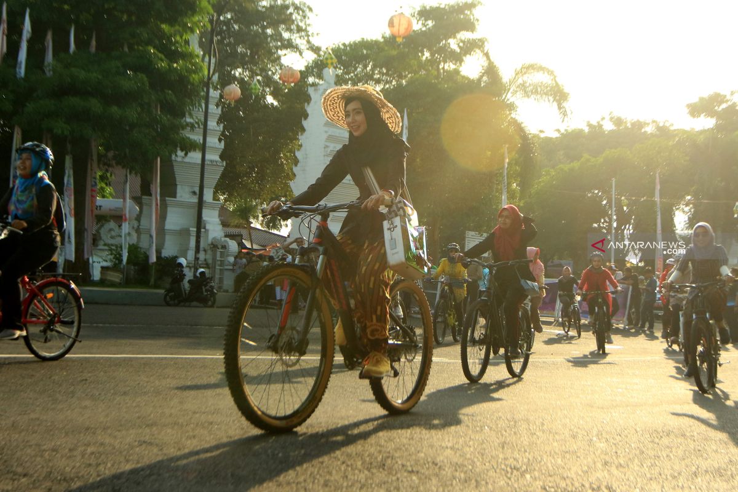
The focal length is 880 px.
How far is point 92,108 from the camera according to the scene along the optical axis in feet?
63.3

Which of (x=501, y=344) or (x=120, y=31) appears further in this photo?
(x=120, y=31)

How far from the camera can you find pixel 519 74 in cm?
3466

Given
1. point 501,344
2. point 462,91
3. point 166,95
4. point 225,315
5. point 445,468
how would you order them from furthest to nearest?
point 462,91 > point 166,95 > point 225,315 > point 501,344 > point 445,468

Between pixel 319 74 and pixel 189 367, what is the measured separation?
1412 inches

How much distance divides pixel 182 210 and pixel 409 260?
25921mm

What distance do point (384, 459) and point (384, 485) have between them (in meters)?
0.46

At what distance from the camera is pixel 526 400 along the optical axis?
6430 millimetres

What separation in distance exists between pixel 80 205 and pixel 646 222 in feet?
162

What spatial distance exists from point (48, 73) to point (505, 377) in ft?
51.3

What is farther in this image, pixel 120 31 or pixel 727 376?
pixel 120 31

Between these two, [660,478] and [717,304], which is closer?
[660,478]

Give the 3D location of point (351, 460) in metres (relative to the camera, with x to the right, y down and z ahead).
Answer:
(-0.08, 0.93, 3.81)

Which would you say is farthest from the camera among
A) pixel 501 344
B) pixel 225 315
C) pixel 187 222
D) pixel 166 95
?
pixel 187 222

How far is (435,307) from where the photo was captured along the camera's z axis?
14078mm

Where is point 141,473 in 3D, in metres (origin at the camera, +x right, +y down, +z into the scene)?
(-0.88, 0.88, 3.39)

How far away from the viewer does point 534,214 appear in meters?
68.9

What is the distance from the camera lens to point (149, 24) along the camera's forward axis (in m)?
21.8

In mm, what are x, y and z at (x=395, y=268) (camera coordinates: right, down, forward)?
(145, 122, 4781)

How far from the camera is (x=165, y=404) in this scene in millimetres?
5102

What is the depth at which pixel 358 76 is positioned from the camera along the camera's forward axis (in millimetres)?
43094

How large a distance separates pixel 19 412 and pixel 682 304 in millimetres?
7021

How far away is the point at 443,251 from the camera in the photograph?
162ft
